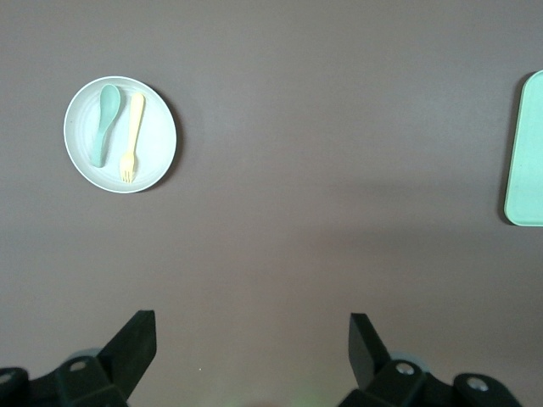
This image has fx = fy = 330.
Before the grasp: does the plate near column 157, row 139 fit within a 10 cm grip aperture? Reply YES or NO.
NO.

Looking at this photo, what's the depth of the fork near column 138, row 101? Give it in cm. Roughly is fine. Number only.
57

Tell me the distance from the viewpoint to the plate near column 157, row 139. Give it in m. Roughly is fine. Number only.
0.59

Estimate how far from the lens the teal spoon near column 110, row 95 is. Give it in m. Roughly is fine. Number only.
0.56

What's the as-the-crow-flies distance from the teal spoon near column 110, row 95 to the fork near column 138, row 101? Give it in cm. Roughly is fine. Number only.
5

